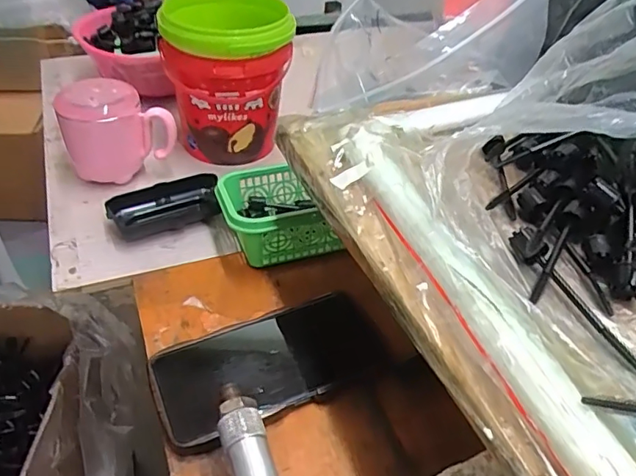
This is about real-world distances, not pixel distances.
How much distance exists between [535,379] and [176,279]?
31.5 centimetres

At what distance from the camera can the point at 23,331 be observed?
783 millimetres

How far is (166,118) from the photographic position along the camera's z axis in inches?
20.22

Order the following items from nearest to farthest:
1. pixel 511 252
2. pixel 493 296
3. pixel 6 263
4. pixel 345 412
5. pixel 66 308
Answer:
pixel 493 296 < pixel 511 252 < pixel 345 412 < pixel 66 308 < pixel 6 263

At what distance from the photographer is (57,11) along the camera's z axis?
4.797ft

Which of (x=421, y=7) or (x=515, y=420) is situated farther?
(x=421, y=7)

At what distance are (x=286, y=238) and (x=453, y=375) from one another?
0.235 m

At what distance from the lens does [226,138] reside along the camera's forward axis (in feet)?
1.833

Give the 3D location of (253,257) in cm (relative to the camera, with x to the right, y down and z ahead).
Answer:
(-5.5, 1.6, 44.7)

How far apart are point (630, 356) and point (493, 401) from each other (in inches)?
2.98

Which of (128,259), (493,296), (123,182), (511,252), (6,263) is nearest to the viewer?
(493,296)

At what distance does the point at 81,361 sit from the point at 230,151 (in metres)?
0.363

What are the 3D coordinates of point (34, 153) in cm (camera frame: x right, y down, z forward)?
(-76.6, -22.8, 138.2)

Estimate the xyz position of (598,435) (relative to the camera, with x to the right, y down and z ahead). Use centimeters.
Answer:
(10.1, 7.1, 19.6)

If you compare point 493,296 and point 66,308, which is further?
point 66,308

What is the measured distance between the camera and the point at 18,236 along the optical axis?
156.2cm

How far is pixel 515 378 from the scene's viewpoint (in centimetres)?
21.7

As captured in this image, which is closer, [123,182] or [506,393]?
[506,393]

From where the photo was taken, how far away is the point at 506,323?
23.3 centimetres

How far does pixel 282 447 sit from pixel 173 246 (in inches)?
8.59

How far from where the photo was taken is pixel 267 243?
445 millimetres

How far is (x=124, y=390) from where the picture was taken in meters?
0.671

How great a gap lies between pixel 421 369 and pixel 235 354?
0.439 ft
